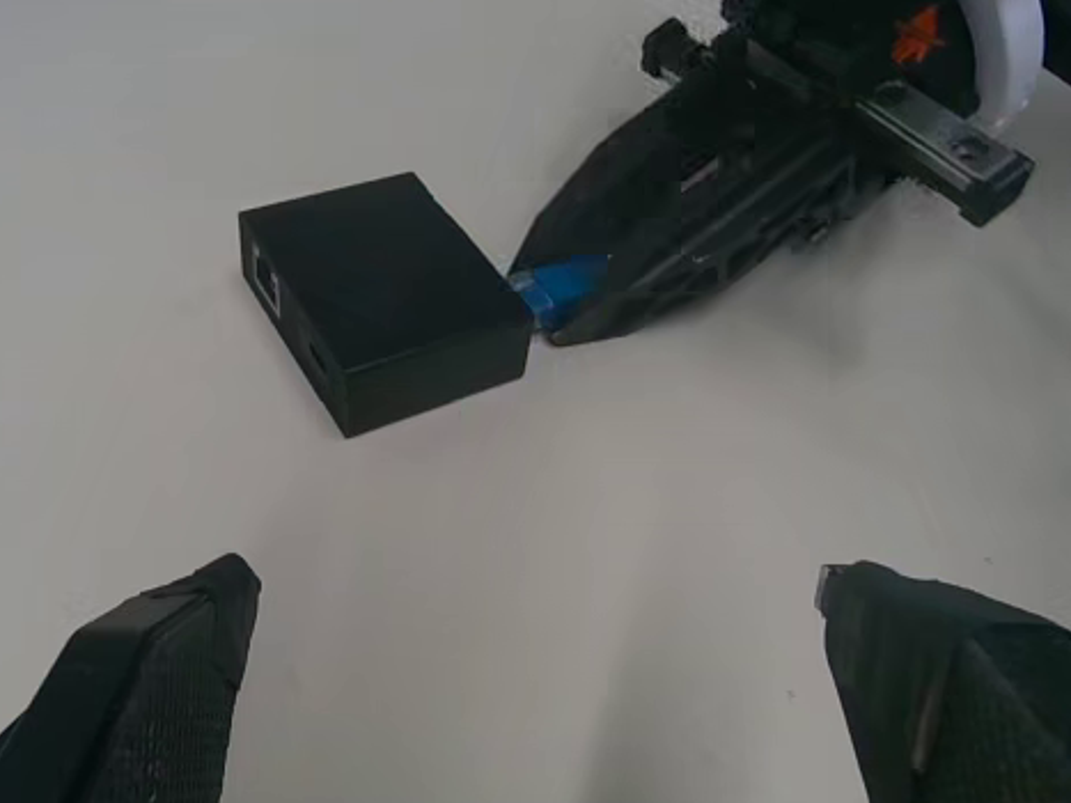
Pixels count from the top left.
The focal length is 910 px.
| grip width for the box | 4.9cm |
